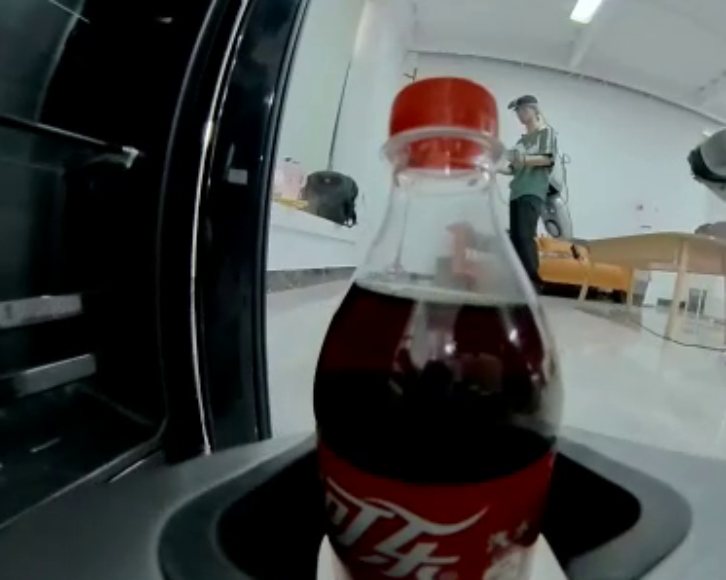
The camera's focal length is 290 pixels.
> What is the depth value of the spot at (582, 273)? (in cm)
209.6 cm.
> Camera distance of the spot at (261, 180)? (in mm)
216 mm.
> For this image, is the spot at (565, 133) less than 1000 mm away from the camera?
No.
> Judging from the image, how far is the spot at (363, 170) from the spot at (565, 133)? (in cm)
241.2 cm.
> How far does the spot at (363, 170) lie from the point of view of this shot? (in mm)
2216 mm.
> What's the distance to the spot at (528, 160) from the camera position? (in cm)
194.6 cm.
